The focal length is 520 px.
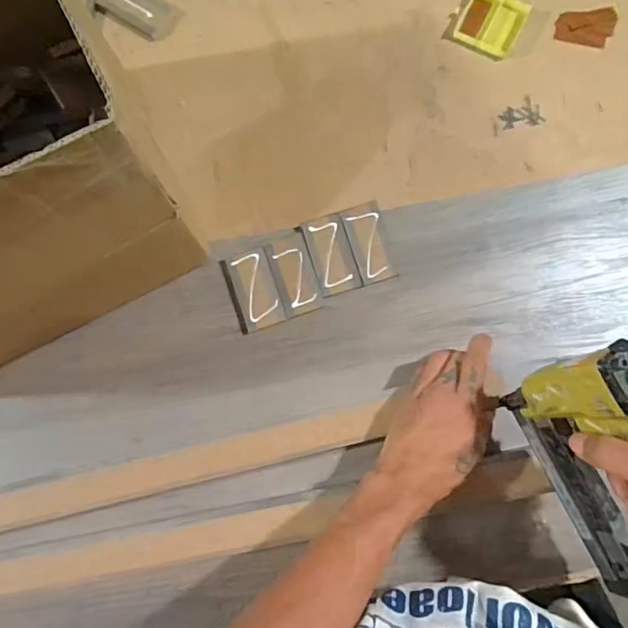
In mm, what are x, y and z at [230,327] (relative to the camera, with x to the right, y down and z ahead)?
(-82, 13, 511)

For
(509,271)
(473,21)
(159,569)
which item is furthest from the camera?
(473,21)

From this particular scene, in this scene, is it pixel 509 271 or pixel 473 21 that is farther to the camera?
pixel 473 21

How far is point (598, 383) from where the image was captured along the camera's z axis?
0.337m

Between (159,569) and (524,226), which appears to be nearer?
(159,569)

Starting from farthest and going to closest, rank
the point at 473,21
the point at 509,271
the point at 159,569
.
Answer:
the point at 473,21
the point at 509,271
the point at 159,569

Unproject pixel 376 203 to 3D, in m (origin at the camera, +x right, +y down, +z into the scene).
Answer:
(0.062, -0.111, 0.524)

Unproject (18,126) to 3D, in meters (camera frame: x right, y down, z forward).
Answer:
(-0.291, -0.184, 0.507)

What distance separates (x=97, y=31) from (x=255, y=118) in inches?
6.70

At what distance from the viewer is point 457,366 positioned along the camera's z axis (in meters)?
0.441

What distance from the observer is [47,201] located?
0.315m

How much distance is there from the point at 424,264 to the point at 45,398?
0.395 m

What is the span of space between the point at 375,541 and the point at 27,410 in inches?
13.79

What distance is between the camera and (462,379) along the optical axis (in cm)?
42.8

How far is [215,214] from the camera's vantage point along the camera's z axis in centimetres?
53.0

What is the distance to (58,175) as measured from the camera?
297 mm

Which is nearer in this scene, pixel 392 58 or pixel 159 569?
pixel 159 569

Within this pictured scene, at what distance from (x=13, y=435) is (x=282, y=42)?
495 millimetres

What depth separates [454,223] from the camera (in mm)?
527

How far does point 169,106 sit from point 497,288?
0.378 m

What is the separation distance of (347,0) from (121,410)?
51.0 cm

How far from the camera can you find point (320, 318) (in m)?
0.509

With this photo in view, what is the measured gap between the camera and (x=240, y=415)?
1.614 ft
